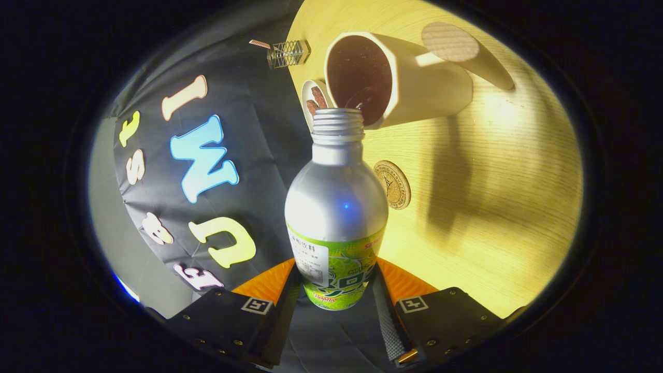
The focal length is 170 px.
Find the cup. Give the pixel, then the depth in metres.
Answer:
(393, 80), 0.056 metres

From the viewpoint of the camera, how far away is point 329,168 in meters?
0.083

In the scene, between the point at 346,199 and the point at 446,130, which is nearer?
the point at 346,199

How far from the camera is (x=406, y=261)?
0.337 meters

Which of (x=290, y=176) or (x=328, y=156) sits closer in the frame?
(x=328, y=156)

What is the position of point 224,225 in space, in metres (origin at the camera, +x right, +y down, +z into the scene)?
(-0.484, 0.158, 0.605)

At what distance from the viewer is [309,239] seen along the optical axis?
0.275ft

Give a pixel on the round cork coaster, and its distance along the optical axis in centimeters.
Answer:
[393, 184], 28.0 centimeters

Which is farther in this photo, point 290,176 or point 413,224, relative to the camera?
point 290,176

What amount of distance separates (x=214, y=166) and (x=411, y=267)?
77.1 centimetres

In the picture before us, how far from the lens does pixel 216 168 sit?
0.556 meters

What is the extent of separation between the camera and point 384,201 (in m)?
0.093

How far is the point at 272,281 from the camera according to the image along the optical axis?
3.88 inches

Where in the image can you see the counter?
[497, 181]

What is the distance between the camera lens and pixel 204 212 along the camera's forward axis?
22.60 inches

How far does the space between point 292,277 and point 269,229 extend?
62.2 centimetres

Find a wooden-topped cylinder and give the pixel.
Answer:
(461, 49)

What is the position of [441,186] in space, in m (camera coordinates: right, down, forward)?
(0.137, -0.009, 0.191)

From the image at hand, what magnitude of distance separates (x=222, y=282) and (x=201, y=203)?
1.732 ft

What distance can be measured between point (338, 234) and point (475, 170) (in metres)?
0.165

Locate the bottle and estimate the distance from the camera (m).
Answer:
(335, 207), 0.078 m

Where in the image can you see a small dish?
(315, 101)

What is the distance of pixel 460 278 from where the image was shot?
18.9cm
